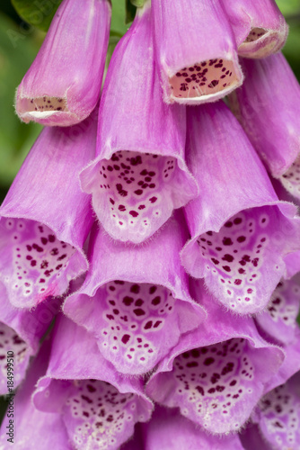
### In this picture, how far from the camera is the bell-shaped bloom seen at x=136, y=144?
19.0cm

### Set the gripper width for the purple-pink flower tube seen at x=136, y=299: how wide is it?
3.3cm

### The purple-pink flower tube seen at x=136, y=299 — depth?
20.4cm

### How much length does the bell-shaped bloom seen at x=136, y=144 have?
4.6cm

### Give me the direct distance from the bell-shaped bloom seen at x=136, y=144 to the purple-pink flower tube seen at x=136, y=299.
3.4cm

